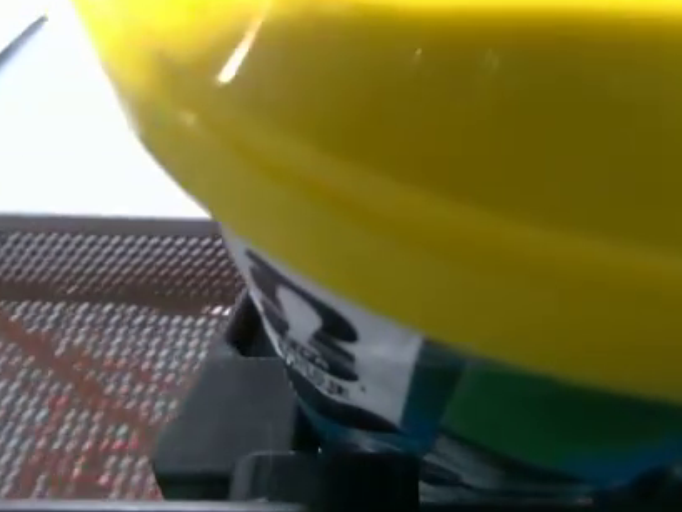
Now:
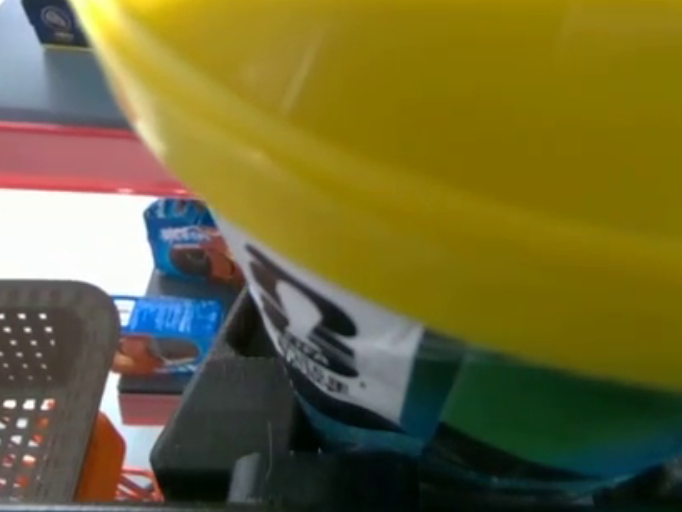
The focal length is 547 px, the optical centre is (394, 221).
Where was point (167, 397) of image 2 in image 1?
hidden
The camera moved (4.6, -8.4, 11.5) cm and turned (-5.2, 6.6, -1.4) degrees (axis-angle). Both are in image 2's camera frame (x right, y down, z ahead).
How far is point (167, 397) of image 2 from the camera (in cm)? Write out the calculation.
Same point in image 1: hidden, so can't triangulate
Estimated depth ≈ 63.1 cm
